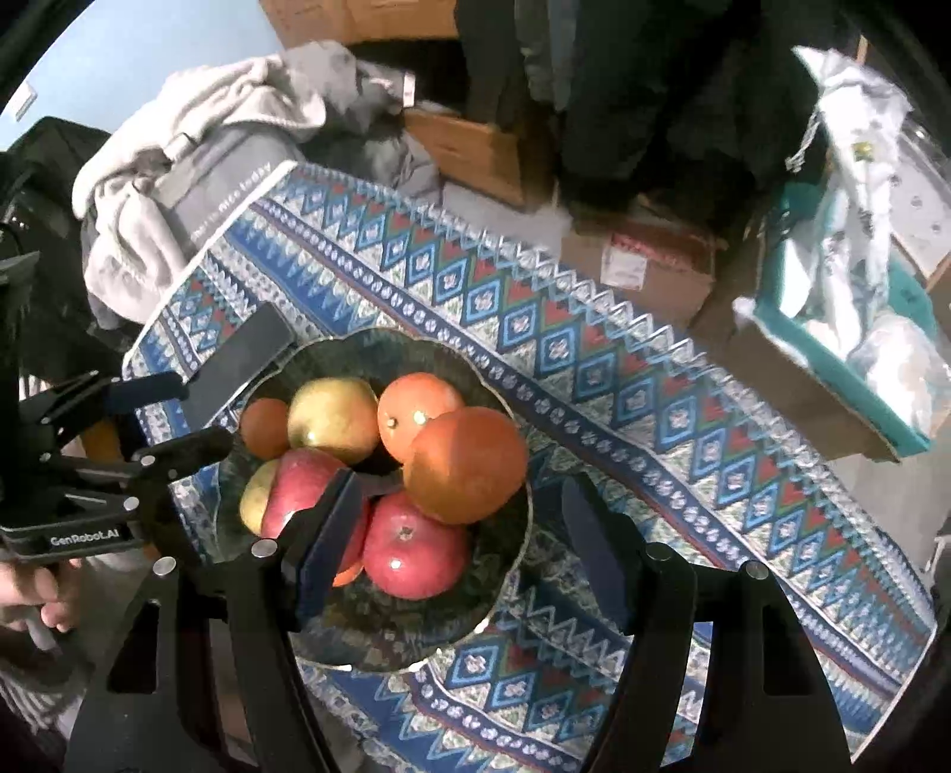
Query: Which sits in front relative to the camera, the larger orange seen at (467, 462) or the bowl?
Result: The larger orange.
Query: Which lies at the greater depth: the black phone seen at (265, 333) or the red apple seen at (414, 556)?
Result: The black phone.
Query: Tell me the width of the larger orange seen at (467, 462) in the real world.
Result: About 0.063 m.
